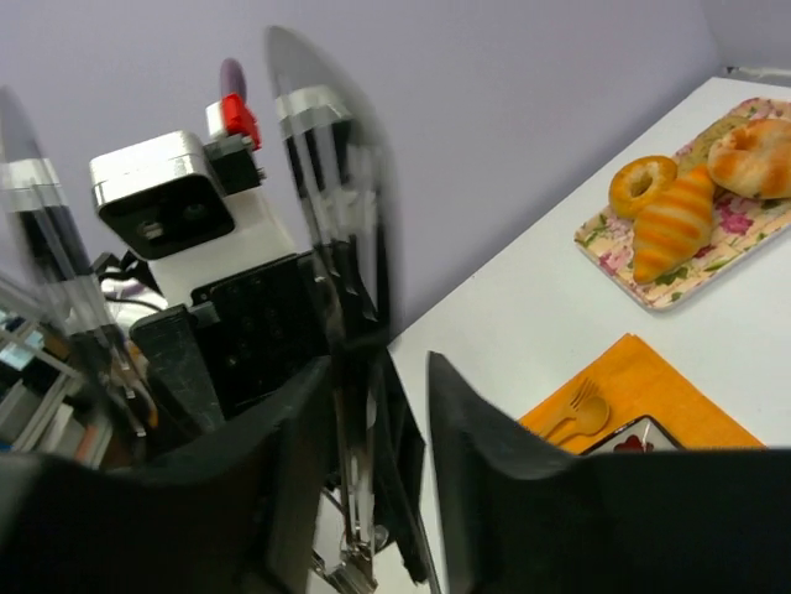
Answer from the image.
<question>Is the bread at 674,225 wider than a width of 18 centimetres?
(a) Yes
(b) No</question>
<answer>(b)</answer>
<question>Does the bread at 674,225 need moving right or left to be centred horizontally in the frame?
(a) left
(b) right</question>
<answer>(a)</answer>
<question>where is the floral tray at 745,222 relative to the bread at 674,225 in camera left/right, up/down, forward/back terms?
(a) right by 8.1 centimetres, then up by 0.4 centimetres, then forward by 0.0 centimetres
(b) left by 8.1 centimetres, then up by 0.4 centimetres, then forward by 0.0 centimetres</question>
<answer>(a)</answer>
